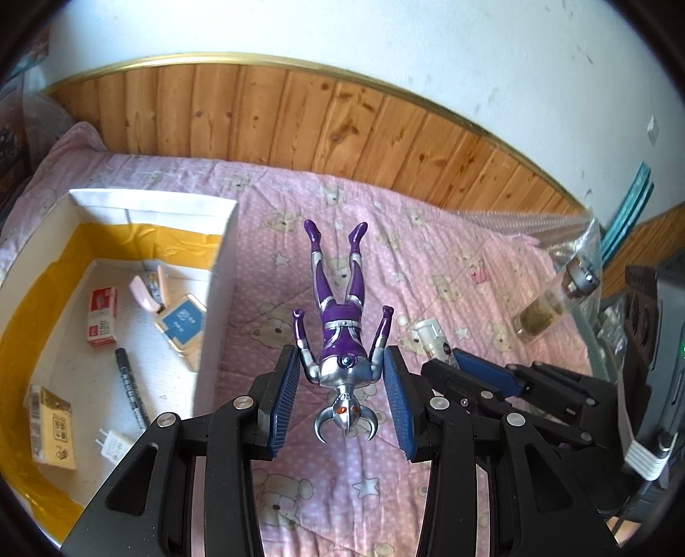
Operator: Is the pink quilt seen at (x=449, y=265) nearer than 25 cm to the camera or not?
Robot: Nope.
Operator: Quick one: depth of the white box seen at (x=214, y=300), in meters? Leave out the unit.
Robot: 0.168
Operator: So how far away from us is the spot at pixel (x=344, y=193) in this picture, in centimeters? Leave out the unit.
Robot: 49.5
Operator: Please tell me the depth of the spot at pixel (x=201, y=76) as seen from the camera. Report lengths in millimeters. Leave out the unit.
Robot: 330
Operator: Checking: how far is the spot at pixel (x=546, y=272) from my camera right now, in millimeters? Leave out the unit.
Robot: 591
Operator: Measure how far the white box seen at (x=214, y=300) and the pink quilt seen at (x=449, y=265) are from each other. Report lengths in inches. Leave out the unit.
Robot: 16.3
